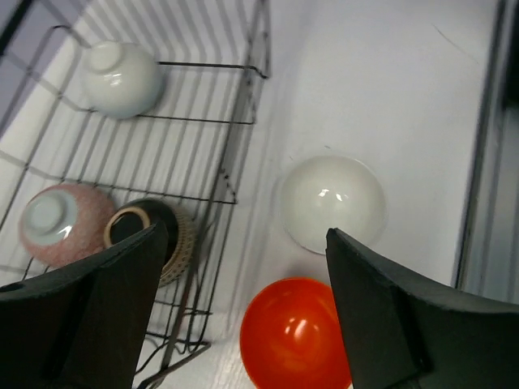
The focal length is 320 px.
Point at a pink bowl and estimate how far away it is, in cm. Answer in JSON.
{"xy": [63, 220], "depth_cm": 36.9}
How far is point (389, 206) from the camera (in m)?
0.398
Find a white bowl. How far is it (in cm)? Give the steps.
Location: (330, 192)
Endpoints: (280, 213), (383, 193)
Size in pixels = √((383 - 280)² + (213 - 193)²) = 105 px
Actual size ≈ 13.4 cm
Depth = focal length · actual size / size in pixels = 320 · 13.4 / 105 = 40.8 cm
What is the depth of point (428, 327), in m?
0.060
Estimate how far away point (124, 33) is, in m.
0.563
